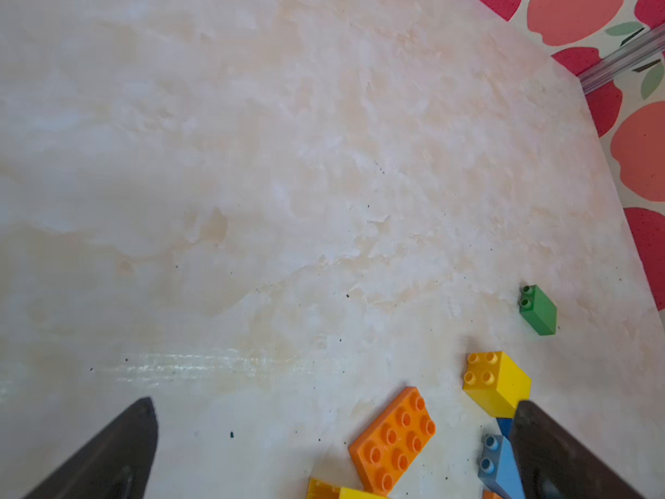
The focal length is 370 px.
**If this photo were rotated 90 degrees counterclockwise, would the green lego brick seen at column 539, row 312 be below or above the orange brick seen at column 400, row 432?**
above

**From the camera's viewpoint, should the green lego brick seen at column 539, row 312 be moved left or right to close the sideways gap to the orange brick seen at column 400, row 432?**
left

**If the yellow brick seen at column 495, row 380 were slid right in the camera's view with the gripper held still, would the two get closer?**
no

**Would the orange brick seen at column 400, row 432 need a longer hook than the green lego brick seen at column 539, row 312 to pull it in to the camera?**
no

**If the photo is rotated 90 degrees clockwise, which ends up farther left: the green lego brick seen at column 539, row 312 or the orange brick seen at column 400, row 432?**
the orange brick

